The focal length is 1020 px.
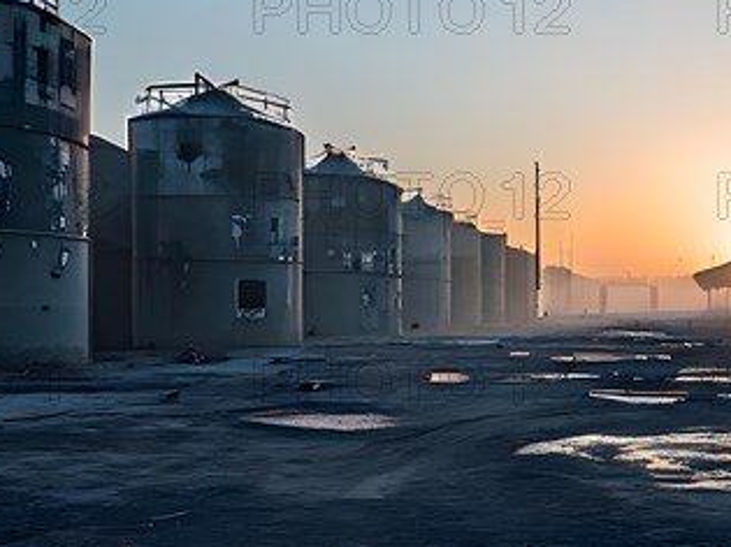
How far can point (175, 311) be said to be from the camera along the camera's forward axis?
121 feet

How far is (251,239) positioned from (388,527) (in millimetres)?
30089

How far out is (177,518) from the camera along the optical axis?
8.32m

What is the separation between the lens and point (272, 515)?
8.34 m

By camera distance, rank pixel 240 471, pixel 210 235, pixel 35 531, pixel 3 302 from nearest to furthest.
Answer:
pixel 35 531 < pixel 240 471 < pixel 3 302 < pixel 210 235

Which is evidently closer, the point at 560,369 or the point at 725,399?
the point at 725,399

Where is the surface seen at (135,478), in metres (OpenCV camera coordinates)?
(-2.19, 1.98, 10.22)

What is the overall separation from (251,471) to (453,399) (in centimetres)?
796

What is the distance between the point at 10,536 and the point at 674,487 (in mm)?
5550

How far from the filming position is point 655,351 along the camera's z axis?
123ft

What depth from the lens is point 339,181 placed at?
168 feet

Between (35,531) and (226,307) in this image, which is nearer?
(35,531)

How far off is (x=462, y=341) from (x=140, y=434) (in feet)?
121

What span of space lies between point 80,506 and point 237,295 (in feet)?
93.5

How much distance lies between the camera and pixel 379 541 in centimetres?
732

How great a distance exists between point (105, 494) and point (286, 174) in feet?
98.3

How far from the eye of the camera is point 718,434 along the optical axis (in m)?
12.9

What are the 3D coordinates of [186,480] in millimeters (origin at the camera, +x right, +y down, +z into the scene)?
(-1685, 1981, 10054)

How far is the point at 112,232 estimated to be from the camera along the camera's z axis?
37208 millimetres

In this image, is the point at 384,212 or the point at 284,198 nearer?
the point at 284,198

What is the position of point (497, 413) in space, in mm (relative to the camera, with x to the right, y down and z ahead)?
(2040, 2164, 15674)

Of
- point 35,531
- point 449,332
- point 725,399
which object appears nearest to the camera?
point 35,531

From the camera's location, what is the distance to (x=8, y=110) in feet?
80.9
